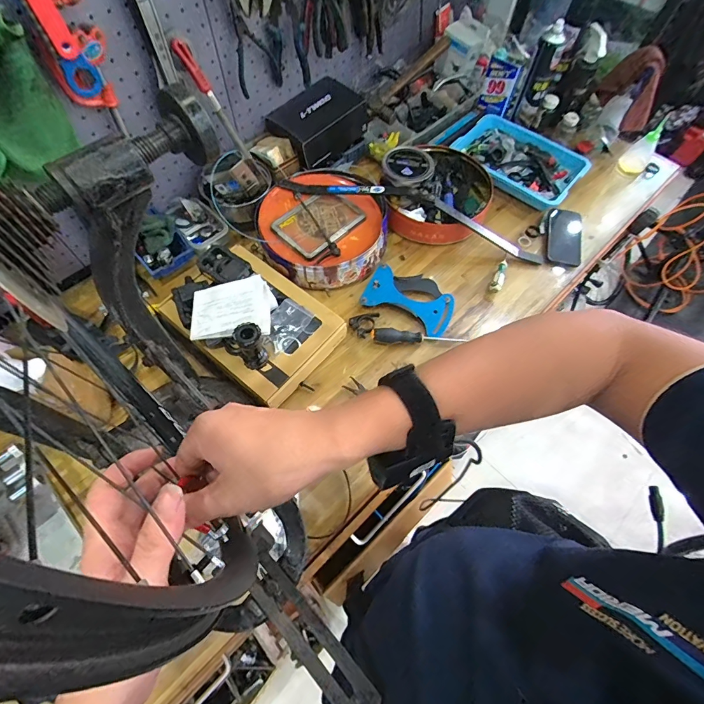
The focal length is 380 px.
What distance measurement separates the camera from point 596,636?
197mm

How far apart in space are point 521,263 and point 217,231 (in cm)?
73.1

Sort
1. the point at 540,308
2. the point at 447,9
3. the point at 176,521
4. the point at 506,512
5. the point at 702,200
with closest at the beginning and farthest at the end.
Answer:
the point at 176,521, the point at 506,512, the point at 540,308, the point at 447,9, the point at 702,200

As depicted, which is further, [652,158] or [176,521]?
[652,158]

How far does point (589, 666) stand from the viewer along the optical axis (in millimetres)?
189

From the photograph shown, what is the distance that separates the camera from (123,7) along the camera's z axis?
617mm

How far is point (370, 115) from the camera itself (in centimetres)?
100.2

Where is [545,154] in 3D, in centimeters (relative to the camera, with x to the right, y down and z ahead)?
(52.3, -53.2, 103.7)

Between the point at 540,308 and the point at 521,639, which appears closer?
the point at 521,639

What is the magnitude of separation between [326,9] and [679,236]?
1.972 m

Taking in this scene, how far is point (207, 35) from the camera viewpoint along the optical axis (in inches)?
28.58

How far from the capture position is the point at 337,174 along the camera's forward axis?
0.935m

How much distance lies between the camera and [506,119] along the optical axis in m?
1.098

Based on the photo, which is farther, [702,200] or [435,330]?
[702,200]

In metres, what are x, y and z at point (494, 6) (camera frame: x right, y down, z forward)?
(0.419, -1.012, 1.126)

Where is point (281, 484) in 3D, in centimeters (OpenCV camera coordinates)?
(-4.5, 8.4, 24.3)

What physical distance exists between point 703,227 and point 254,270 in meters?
2.181

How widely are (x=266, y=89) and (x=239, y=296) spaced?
52.7 cm

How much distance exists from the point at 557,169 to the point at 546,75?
0.230 metres

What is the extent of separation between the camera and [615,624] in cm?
19.7

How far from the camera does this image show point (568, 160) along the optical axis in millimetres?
1046

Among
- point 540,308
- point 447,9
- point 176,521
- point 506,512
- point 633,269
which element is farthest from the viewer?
point 633,269

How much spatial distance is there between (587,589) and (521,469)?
1.481 metres
